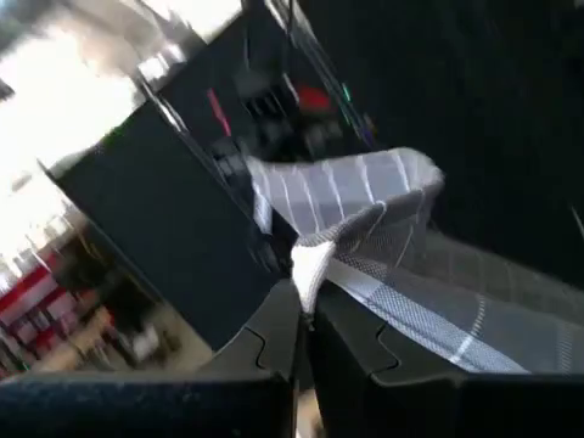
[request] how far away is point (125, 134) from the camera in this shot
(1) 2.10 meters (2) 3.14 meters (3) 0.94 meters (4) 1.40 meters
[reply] 4
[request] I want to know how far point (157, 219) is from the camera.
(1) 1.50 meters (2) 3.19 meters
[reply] 1
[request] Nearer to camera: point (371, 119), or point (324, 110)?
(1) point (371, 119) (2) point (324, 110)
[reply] 2
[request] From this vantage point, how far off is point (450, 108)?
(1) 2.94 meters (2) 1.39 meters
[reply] 2
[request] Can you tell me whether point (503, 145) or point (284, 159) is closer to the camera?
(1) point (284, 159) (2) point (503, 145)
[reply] 1
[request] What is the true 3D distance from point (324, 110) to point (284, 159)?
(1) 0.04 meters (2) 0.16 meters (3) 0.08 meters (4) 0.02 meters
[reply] 3
